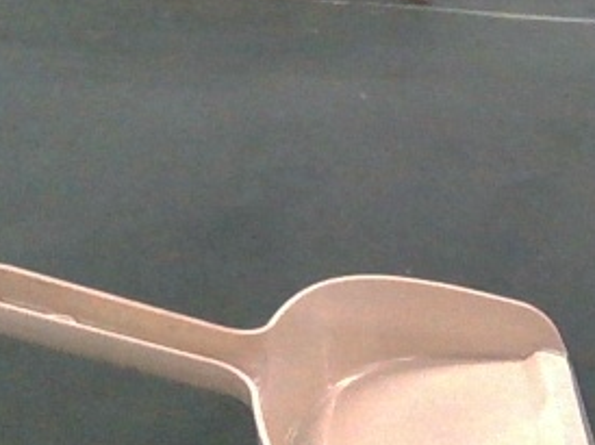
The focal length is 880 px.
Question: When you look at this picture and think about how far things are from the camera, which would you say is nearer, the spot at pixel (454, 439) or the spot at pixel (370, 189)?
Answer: The spot at pixel (454, 439).

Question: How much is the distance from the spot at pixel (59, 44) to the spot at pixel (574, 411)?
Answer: 93.4 centimetres.

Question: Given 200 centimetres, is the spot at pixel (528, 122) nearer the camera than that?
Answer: Yes.

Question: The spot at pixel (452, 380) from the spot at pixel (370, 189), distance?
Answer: 30.4 centimetres.

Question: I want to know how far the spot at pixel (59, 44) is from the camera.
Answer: 118.9 centimetres.

